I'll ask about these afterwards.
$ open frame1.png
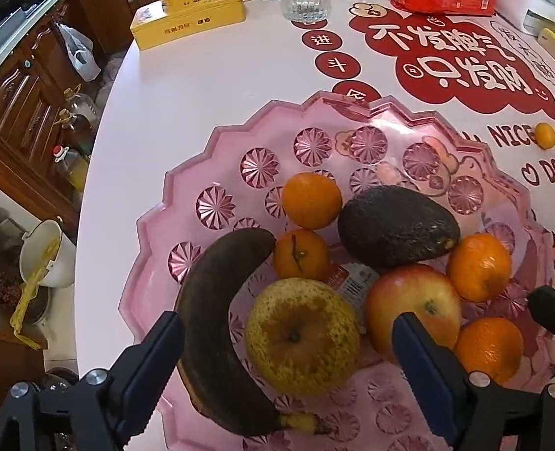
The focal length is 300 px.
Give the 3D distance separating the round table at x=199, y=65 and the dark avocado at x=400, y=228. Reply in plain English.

Looks like 333 millimetres.

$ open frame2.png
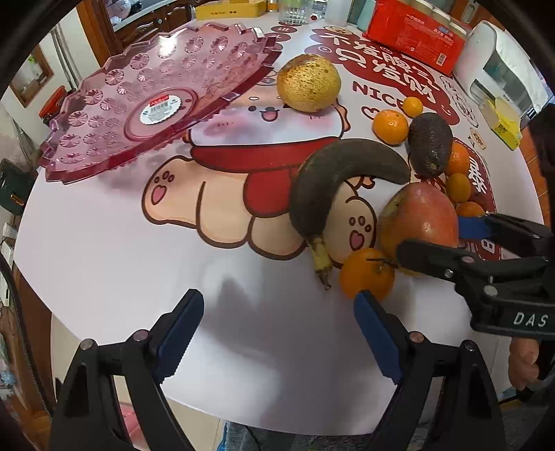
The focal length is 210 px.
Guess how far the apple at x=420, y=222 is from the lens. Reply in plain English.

The camera is 113 millimetres from the apple at x=420, y=222.

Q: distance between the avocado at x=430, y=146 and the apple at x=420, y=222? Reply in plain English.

Roughly 111 millimetres in a straight line.

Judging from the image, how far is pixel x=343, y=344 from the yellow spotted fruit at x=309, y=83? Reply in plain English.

My estimate is 223 millimetres.

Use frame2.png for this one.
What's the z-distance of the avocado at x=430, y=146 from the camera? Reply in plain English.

Close to 157 millimetres.

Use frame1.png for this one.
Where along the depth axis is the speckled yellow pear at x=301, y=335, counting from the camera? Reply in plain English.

Its depth is about 146 millimetres.

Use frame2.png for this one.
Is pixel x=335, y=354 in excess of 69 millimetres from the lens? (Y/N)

Y

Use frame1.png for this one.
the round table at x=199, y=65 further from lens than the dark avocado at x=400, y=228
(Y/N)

Y

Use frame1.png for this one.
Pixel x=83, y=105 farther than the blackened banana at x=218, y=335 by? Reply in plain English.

Roughly 1002 millimetres farther from the camera.

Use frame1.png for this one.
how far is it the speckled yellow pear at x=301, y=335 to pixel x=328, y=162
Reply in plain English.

Just about 132 millimetres.

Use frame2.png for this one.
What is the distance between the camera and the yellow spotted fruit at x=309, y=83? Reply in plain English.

I'd say 159 millimetres.

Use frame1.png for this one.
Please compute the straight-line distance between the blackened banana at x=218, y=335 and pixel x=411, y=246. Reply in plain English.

121 millimetres

